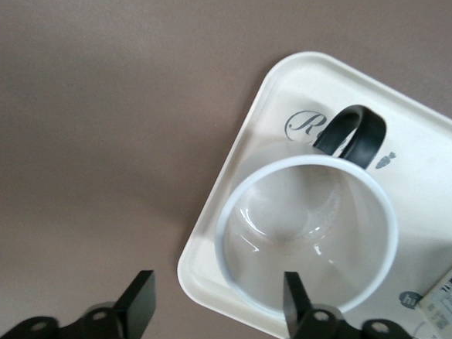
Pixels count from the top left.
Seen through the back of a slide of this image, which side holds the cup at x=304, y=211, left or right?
left
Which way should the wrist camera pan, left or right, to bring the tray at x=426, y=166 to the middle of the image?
right
